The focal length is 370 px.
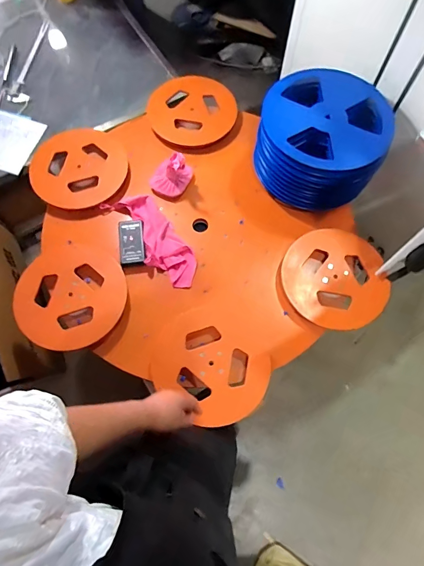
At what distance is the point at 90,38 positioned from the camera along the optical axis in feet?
4.608

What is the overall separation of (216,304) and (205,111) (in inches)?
23.56

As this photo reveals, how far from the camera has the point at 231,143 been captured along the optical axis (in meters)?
1.115

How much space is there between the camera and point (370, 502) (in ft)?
3.977

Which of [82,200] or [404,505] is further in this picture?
[404,505]

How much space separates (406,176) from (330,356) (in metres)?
0.665

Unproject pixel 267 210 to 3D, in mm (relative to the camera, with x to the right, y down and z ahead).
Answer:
(156, -203, 1037)

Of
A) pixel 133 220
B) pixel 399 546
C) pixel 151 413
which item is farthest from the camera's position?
pixel 399 546

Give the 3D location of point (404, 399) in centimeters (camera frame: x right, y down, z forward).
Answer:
(69.4, 42.1, 132.4)

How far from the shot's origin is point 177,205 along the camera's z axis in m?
1.031

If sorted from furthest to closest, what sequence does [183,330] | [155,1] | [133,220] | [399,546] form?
[155,1]
[399,546]
[133,220]
[183,330]

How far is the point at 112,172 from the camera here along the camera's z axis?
104.5 centimetres

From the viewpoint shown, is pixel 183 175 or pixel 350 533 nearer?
pixel 183 175

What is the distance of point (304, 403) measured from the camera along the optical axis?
1.301 meters

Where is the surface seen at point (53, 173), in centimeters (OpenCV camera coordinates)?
(-44.9, -30.9, 104.2)

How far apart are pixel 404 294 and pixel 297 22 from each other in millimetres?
985

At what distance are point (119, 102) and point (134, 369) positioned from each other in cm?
89.9

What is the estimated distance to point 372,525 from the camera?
1.185 meters

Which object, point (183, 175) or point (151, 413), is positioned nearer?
point (151, 413)

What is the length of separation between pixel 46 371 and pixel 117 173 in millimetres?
644

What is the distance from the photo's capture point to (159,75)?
1229 millimetres

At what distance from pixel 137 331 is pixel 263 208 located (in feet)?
1.599

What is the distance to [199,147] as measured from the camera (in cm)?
109.8
